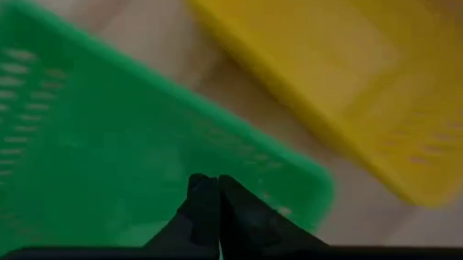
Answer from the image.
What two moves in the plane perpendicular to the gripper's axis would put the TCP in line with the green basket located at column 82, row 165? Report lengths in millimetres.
left: 78 millimetres, then down: 21 millimetres

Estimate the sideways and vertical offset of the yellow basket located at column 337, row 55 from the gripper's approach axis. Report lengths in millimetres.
right: 72 millimetres, then up: 43 millimetres

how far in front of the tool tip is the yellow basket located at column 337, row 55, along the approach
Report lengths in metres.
0.078 metres

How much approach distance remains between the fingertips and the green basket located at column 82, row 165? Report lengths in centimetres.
6.7 centimetres

